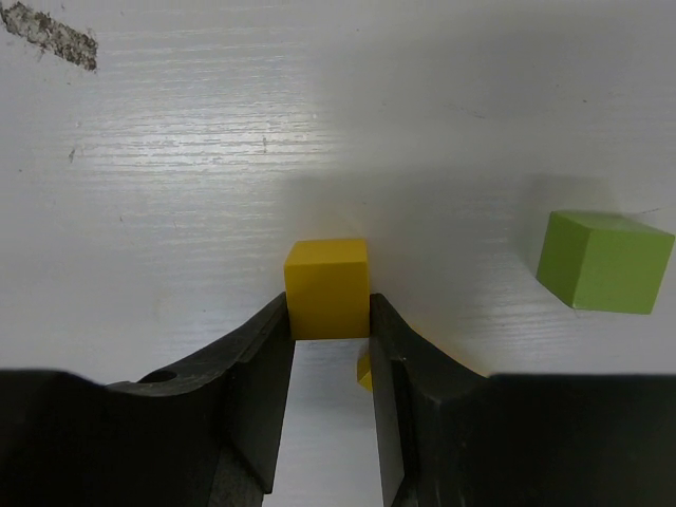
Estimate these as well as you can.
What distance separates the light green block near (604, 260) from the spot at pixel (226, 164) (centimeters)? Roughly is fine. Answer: 12
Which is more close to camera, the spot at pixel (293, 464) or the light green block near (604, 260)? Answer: light green block near (604, 260)
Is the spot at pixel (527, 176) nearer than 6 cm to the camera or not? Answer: No.
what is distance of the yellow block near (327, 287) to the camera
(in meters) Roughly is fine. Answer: 0.12
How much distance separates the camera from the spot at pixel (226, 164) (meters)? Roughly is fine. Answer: 0.14
